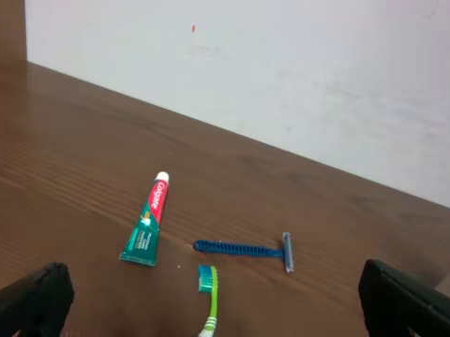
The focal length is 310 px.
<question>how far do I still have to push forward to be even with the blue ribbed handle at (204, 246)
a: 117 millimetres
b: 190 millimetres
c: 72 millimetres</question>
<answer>b</answer>
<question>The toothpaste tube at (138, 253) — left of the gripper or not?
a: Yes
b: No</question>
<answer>a</answer>
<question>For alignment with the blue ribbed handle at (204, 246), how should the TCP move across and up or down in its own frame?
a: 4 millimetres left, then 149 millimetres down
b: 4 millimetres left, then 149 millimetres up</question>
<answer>a</answer>
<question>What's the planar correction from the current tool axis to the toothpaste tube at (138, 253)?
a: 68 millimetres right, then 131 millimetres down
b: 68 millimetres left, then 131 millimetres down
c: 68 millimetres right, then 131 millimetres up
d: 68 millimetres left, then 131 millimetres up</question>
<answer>b</answer>
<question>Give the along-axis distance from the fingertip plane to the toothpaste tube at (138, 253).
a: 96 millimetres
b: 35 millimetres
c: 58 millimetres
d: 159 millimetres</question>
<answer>d</answer>
